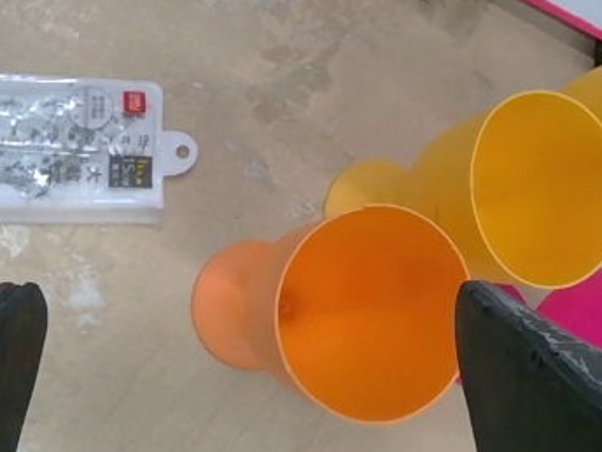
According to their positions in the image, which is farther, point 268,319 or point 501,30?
point 501,30

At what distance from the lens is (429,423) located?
47.8 centimetres

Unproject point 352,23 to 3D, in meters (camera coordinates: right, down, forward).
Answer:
(0.033, -0.132, 0.481)

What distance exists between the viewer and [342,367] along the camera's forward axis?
346mm

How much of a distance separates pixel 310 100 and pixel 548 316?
18.9 cm

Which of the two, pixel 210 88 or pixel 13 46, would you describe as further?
pixel 210 88

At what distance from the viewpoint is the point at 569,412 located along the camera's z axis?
0.093 metres

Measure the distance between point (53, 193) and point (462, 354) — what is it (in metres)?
0.311

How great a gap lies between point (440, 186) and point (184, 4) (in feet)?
0.672

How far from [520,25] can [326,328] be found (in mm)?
280

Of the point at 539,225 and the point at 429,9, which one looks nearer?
the point at 539,225

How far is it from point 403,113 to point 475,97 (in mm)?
57

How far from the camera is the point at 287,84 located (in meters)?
0.462

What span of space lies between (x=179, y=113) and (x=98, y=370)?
0.151m

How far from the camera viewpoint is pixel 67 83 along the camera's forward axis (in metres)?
0.411

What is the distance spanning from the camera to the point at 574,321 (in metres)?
0.363

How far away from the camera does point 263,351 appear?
0.308 meters

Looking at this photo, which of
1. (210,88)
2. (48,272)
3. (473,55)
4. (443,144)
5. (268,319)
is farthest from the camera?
(473,55)

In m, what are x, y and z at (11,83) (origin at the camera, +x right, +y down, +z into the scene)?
(-0.158, -0.078, 0.401)

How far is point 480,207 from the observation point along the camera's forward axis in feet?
1.343

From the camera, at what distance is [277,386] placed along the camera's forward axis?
0.446 m

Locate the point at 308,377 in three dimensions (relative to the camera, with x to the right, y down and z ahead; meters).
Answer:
(0.003, 0.066, 0.337)

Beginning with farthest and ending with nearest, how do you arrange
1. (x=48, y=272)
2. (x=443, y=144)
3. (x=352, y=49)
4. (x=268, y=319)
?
(x=352, y=49) → (x=48, y=272) → (x=443, y=144) → (x=268, y=319)
